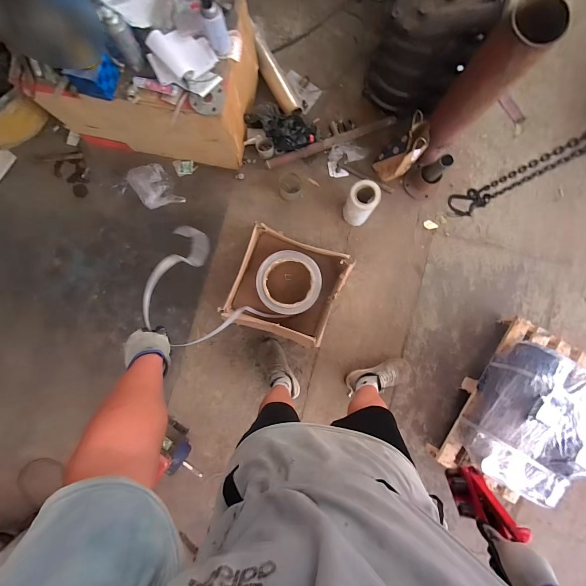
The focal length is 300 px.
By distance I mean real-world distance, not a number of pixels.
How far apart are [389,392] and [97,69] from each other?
1705 mm

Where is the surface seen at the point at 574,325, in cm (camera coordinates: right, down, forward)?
(146.2, 17.1, 153.5)

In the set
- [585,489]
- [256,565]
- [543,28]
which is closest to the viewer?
[256,565]

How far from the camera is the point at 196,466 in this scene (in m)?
1.379

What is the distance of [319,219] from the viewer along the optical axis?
1464mm

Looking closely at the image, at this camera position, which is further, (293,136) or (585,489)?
(585,489)

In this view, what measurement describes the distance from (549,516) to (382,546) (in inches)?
76.01

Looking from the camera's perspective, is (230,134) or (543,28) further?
(230,134)

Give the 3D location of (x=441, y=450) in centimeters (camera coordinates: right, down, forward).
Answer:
(69.0, 73.2, 137.6)

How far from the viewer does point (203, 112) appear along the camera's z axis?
102.1 cm

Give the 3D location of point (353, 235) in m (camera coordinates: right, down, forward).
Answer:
(0.297, -0.282, 1.460)

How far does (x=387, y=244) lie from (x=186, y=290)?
3.355 feet

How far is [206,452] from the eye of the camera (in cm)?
140.9

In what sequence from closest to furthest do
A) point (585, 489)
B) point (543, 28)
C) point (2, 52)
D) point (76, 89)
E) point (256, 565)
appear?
point (256, 565), point (543, 28), point (76, 89), point (2, 52), point (585, 489)

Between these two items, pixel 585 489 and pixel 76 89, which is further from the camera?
pixel 585 489

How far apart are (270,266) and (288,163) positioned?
54.2 centimetres

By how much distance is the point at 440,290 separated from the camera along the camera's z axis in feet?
4.859

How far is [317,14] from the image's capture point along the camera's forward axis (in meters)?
1.530

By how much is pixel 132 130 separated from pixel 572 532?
2869 millimetres

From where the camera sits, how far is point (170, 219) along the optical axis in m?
1.420

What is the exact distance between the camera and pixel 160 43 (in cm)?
95.9

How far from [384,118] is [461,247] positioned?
2.450ft

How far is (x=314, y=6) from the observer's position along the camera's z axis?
5.018 feet
